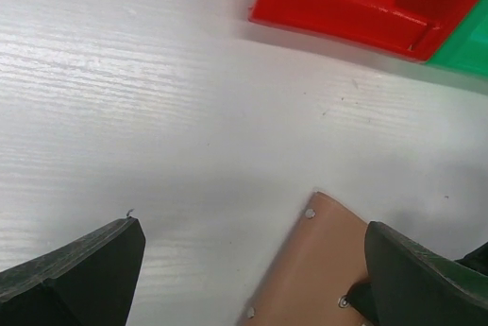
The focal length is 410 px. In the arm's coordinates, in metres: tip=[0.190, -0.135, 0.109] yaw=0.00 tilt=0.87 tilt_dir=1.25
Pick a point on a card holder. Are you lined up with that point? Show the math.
Card holder: pixel (302, 324)
Going straight down, the gripper lands at: (198, 196)
Gap right in the image ≈ 0.064 m
Gap up in the image ≈ -0.083 m
Image right, in the arm's axes = (cos(yaw), sin(yaw)) = (cos(0.00), sin(0.00)) = (1.000, 0.000)
Image up, in the arm's axes = (-sin(yaw), cos(yaw)) = (0.000, 1.000)
Move = gap right × image right + gap up × image up = 0.064 × (1.000, 0.000) + (-0.083) × (0.000, 1.000) = (0.064, -0.083) m
Goal = tip + move = (0.190, -0.135) + (0.064, -0.083) = (0.254, -0.218) m
Distance to move = √(0.064² + (-0.083)²) = 0.105 m
Lined up (within 0.02 m)? 0.105 ≥ 0.02, so no
